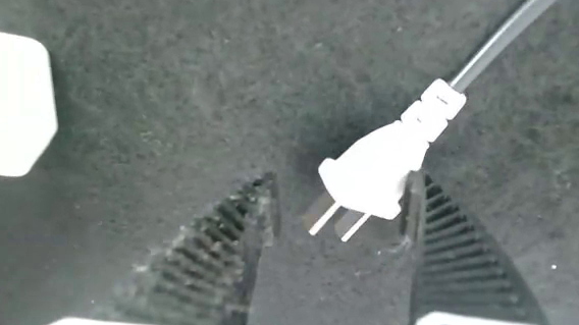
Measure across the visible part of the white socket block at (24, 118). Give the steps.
Real size: about 3.2 cm
Opposite edges: (24, 37), (24, 174)
Apparent size = 174 - 37 = 137 px
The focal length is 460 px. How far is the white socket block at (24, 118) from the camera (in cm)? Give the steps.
Distance = focal length * real size / apparent size = 460 * 3.2 / 137 = 10.7 cm
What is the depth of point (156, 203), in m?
0.134
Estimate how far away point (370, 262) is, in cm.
14.4
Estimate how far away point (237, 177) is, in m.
0.128
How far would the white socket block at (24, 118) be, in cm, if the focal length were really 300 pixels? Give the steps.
Distance = focal length * real size / apparent size = 300 * 3.2 / 137 = 7.0 cm
